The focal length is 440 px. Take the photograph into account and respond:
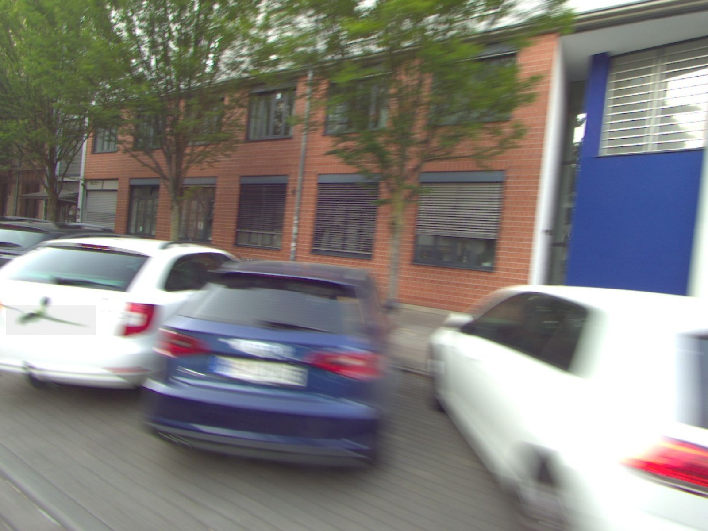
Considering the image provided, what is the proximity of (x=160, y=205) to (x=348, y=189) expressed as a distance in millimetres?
8538

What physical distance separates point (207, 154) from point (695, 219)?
39.5 feet

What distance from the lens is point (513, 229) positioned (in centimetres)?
1108

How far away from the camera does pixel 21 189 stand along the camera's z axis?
2606cm

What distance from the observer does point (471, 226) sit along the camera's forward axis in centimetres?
1169

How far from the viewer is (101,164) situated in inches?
844

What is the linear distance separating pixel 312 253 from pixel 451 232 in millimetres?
4713

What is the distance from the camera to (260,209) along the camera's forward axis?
15780mm

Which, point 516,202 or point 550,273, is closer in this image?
point 516,202

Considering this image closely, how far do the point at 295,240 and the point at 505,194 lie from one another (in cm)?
680

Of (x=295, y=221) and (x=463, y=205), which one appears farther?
(x=295, y=221)

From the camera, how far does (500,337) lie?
10.6ft

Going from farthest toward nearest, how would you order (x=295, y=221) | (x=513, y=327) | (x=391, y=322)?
(x=295, y=221) → (x=391, y=322) → (x=513, y=327)

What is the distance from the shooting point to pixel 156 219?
72.1ft

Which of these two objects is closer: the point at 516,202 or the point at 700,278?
the point at 700,278

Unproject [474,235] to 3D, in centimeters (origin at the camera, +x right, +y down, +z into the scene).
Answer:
(317, -77, 1161)

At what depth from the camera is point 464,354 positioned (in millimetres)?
3680

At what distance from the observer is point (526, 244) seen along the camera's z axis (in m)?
10.9

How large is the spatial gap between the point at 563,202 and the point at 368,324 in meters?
14.0

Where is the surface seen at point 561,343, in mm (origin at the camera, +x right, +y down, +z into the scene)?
(1164, 420, 2456)

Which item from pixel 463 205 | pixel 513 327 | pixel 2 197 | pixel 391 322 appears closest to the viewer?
pixel 513 327

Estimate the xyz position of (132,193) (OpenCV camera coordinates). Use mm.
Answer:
(-10242, -3224, 20166)

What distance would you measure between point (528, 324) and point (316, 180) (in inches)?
478
